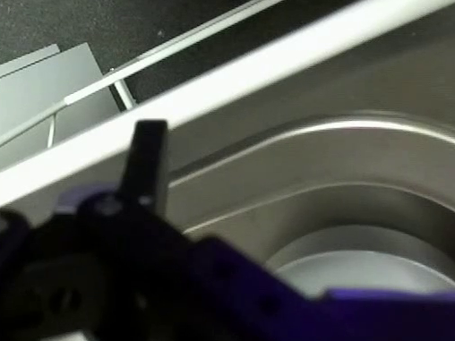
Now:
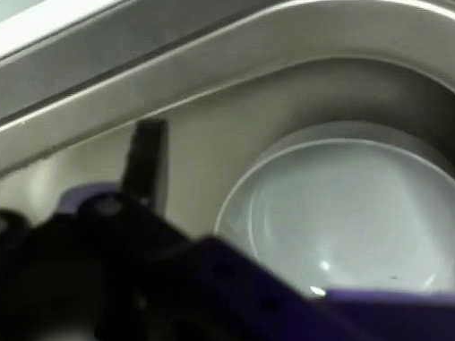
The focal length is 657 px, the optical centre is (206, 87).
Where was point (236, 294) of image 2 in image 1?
on the gripper
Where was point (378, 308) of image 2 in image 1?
on the gripper
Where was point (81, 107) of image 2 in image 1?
hidden
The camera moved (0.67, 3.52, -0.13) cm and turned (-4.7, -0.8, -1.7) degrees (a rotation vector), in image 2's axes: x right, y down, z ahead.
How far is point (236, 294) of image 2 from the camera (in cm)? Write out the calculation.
Same point in image 1: it moves with the camera, so can't triangulate
Estimated depth ≈ 8.7 cm
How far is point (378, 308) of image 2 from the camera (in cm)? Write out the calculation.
Same point in image 1: it moves with the camera, so can't triangulate
Estimated depth ≈ 9.4 cm
